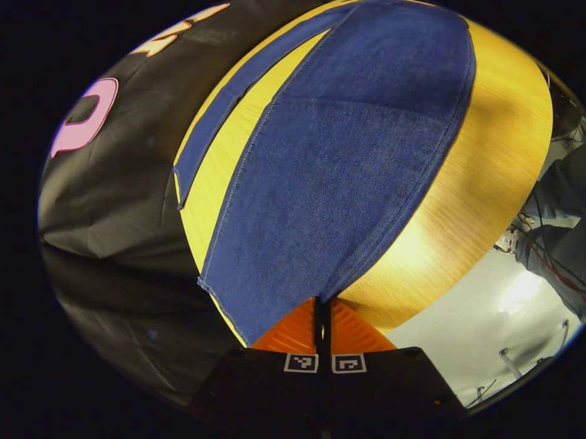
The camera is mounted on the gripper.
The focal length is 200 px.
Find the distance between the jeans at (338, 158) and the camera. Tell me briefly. 14.2 cm, roughly.
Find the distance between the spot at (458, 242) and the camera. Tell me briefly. 8.3 cm, roughly.
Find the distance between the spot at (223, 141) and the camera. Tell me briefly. 30.9 cm, roughly.
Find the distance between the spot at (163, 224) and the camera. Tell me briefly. 64.1 cm, roughly.
